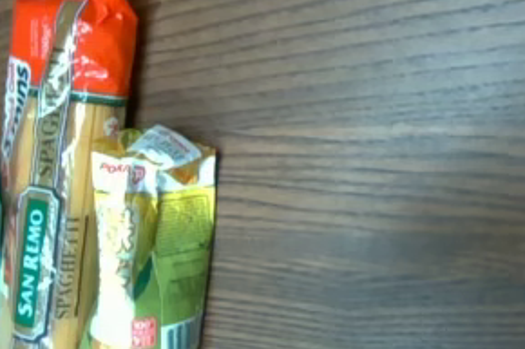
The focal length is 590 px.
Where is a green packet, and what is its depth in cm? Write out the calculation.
Position in the image: (154, 170)
Endpoints: (96, 264), (206, 273)
Apparent size = √((206 − 96)² + (273 − 264)²) = 110 px
Actual size ≈ 5.8 cm
Distance = focal length × actual size / apparent size = 590 × 5.8 / 110 = 31.1 cm
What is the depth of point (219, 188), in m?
0.318
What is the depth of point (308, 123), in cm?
30.3
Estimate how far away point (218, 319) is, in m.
0.317
